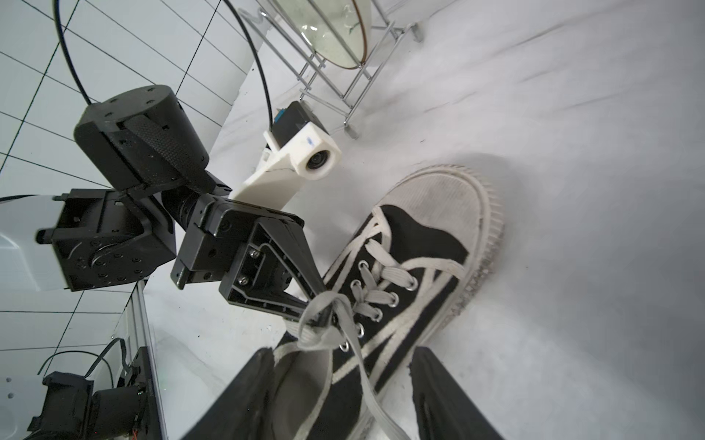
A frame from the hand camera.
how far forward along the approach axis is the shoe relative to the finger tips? ~6.6 cm
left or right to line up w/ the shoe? right
